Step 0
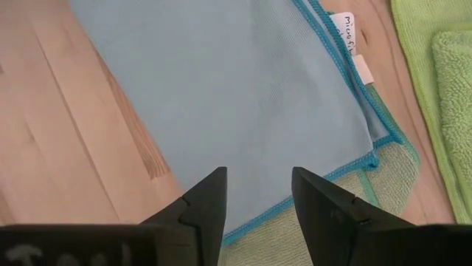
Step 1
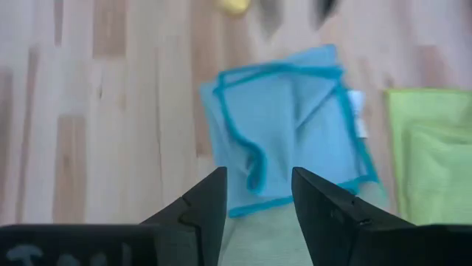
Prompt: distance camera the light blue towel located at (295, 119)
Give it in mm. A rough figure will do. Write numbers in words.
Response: Two hundred ninety-five millimetres.

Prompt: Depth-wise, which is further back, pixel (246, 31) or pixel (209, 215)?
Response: Pixel (246, 31).

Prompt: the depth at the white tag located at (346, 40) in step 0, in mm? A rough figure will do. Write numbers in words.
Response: One hundred ninety-one millimetres.

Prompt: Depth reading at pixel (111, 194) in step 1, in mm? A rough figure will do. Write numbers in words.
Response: Two hundred eighty-six millimetres.

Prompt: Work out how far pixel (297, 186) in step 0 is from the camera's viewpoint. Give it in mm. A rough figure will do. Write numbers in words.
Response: Ninety-eight millimetres.

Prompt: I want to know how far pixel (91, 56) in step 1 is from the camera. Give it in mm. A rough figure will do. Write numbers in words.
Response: Three hundred twenty-two millimetres.

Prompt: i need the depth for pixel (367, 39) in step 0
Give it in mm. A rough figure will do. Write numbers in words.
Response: One hundred ninety-nine millimetres.

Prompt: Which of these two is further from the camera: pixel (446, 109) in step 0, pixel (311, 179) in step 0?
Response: Pixel (446, 109) in step 0.

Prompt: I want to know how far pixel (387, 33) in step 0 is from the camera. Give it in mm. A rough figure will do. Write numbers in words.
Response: One hundred ninety-seven millimetres.

